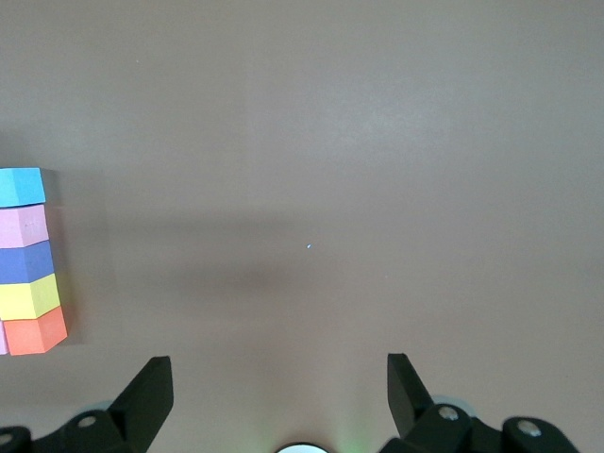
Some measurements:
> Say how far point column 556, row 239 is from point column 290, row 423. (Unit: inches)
23.0 inches
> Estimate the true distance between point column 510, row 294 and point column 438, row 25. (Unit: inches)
18.3 inches
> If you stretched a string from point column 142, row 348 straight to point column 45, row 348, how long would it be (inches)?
6.1 inches
